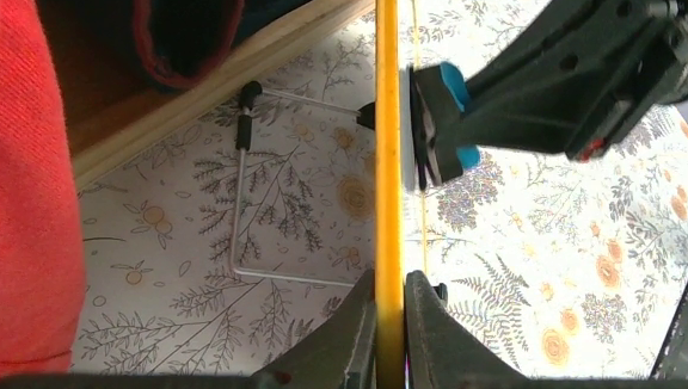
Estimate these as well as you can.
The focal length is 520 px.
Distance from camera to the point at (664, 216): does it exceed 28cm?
yes
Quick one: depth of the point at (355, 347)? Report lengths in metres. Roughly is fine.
about 0.09m
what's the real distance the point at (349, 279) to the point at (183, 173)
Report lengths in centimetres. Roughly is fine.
about 14cm
